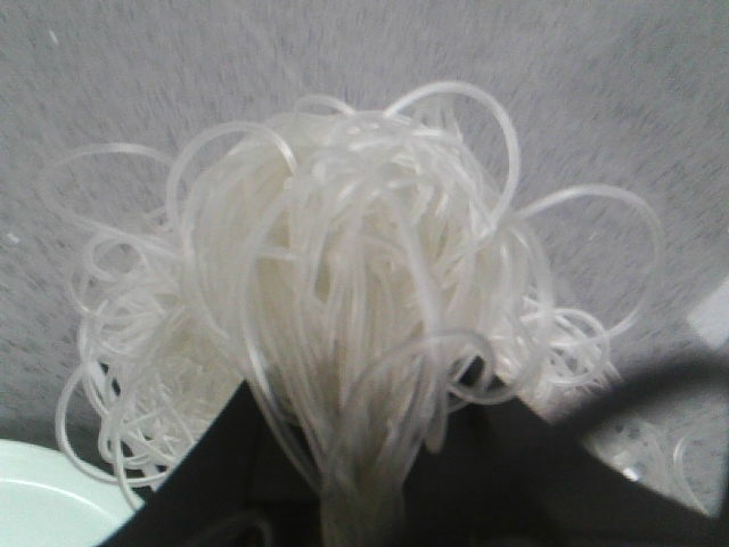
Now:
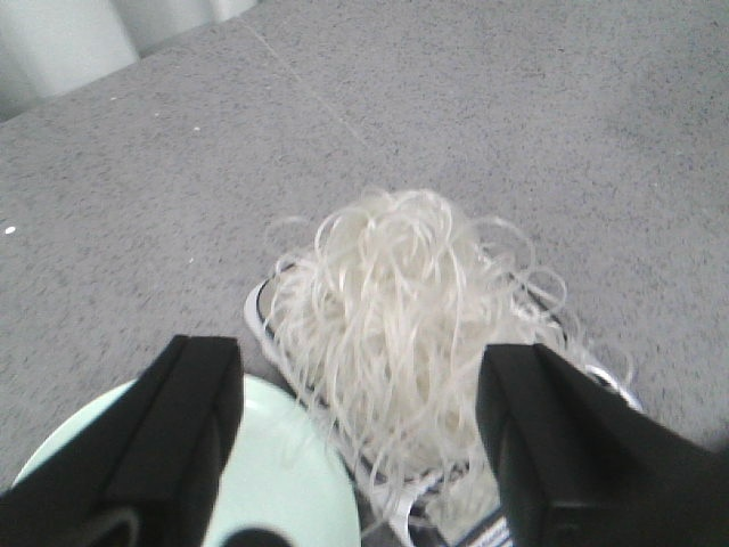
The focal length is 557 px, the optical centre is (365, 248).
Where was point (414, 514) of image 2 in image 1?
out of view
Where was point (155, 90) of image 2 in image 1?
out of view
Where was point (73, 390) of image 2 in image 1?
out of view
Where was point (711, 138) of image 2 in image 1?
out of view
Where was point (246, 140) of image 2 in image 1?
[129, 61]
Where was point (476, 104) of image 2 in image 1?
[458, 52]
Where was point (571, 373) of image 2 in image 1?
on the gripper
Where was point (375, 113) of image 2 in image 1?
[321, 46]
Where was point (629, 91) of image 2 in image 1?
[646, 62]
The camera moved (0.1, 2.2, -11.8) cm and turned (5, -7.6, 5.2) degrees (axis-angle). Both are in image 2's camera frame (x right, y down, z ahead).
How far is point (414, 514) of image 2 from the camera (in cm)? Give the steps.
Same point in image 1: out of view, so can't triangulate
Depth ~ 28.3 cm
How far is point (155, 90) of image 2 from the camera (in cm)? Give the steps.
Same point in image 1: out of view, so can't triangulate
Depth ~ 47.2 cm
